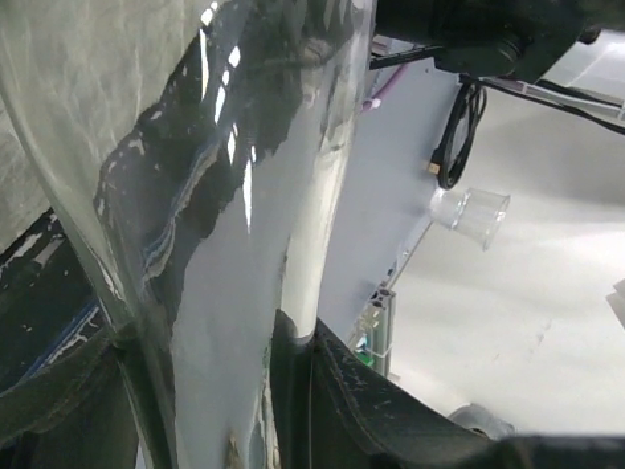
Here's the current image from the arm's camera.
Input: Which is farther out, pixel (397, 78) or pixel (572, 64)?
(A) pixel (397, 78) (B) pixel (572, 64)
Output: A
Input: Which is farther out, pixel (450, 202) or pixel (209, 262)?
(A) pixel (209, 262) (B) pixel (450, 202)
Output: B
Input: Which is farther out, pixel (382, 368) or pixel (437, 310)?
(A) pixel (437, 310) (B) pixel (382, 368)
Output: A
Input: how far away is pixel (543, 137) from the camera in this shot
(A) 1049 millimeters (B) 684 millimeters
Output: A
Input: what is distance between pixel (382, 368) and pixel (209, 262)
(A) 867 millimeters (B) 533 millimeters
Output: A
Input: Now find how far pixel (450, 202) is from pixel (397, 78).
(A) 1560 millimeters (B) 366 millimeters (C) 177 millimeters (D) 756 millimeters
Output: B
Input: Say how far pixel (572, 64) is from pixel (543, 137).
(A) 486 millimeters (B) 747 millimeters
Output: B
